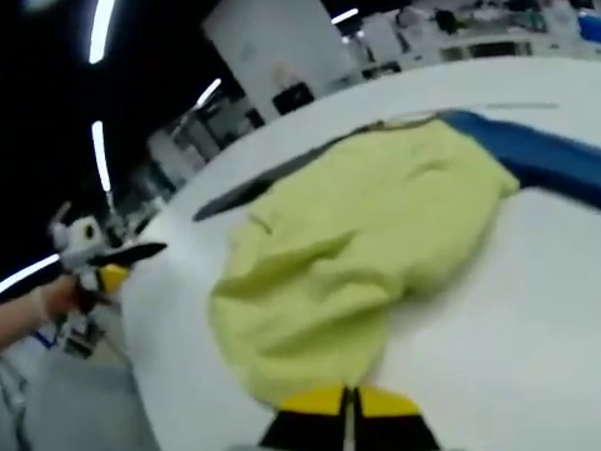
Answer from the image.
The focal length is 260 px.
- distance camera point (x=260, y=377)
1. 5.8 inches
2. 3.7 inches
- 1.
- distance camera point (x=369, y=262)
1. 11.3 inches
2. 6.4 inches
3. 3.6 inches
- 2.
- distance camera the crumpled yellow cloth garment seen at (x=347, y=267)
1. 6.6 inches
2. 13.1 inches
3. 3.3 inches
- 1.
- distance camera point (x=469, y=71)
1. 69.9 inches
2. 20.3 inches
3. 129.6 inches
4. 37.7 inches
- 2.
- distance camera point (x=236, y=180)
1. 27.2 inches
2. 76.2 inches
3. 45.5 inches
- 1.
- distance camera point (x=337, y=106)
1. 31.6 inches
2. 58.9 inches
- 1.
